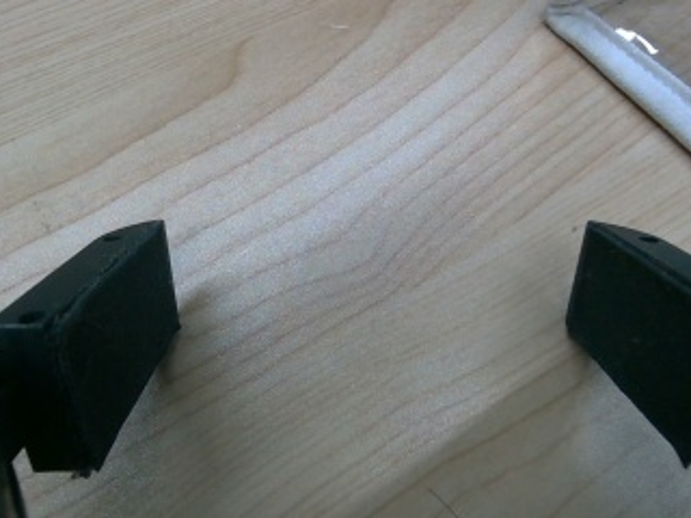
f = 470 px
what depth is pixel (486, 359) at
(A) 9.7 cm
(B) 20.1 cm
A
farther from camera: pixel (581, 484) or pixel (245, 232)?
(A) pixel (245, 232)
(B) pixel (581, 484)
A
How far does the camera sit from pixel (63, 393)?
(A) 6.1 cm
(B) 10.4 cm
A
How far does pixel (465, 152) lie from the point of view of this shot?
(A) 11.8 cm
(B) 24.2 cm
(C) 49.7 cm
A
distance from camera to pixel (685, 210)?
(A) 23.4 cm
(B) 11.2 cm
B
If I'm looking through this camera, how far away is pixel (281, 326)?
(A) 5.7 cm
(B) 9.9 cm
B
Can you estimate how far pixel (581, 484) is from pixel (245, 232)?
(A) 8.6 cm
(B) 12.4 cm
A
